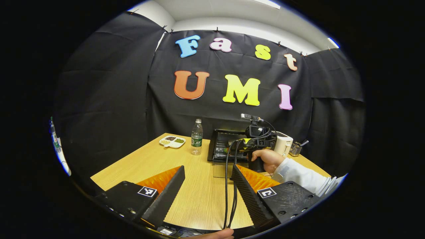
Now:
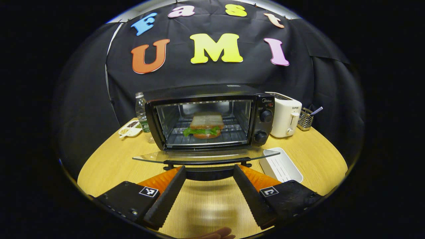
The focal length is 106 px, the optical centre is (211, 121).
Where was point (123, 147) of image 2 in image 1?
[166, 154]
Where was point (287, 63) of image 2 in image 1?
[290, 108]
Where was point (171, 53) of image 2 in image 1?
[208, 87]
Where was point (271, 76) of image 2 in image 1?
[277, 118]
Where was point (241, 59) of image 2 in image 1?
[258, 104]
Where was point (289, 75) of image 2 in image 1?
[290, 117]
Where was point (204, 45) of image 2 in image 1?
[234, 87]
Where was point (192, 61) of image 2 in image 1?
[223, 99]
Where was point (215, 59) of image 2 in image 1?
[240, 101]
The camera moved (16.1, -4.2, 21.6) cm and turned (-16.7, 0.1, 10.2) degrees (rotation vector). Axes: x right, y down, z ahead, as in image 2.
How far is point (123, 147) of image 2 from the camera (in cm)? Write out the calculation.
Match in image 1: (166, 154)
Lens distortion: too large to triangulate
Depth by eye ≈ 31.1 cm
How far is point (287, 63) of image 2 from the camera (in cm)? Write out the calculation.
Match in image 1: (290, 108)
Lens distortion: too large to triangulate
Depth by eye ≈ 50.5 cm
